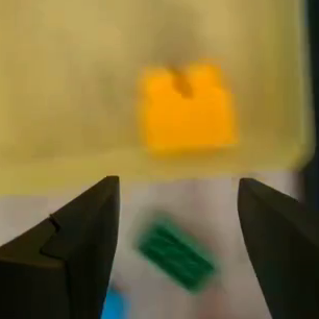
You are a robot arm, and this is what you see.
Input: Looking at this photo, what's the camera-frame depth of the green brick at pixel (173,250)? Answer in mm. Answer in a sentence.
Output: In this image, the depth of the green brick at pixel (173,250) is roughly 265 mm.
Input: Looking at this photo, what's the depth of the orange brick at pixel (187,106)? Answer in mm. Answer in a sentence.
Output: In this image, the depth of the orange brick at pixel (187,106) is roughly 239 mm.
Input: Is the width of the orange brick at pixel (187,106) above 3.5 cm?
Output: yes
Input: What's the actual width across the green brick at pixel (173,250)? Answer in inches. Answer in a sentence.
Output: The width of the green brick at pixel (173,250) is 1.5 in.
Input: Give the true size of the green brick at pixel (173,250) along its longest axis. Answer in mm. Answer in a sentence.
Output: The length of the green brick at pixel (173,250) is about 66 mm.
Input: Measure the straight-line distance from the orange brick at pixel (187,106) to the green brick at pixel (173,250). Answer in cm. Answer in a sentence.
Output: The vector from the orange brick at pixel (187,106) to the green brick at pixel (173,250) has a length of 11.4 cm.
